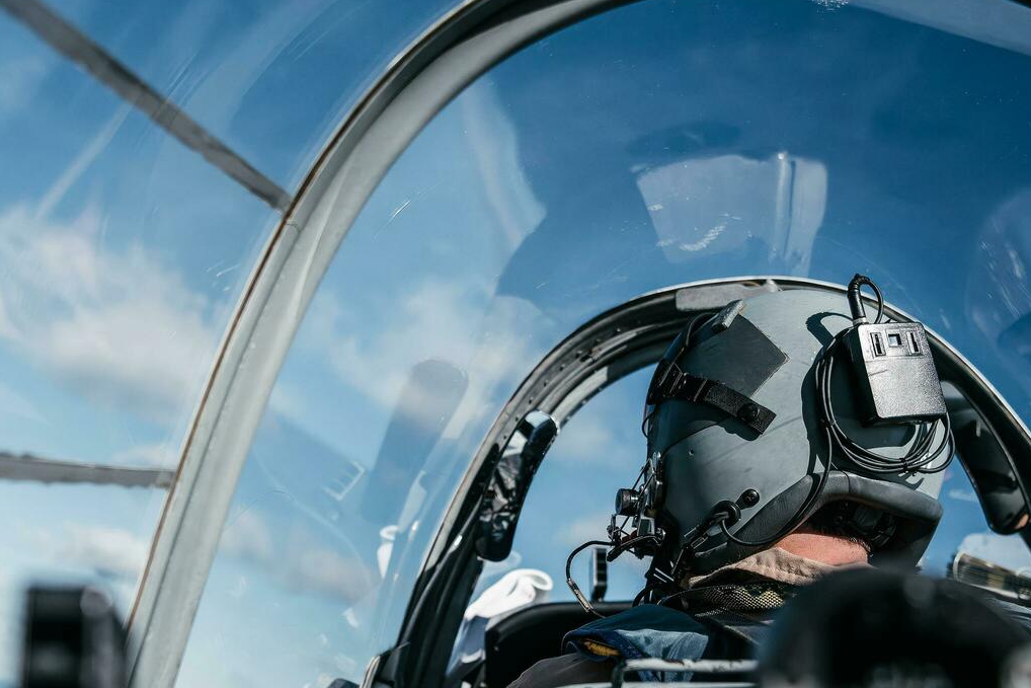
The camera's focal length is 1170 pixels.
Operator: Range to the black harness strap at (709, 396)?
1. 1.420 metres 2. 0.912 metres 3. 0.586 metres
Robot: 2. 0.912 metres
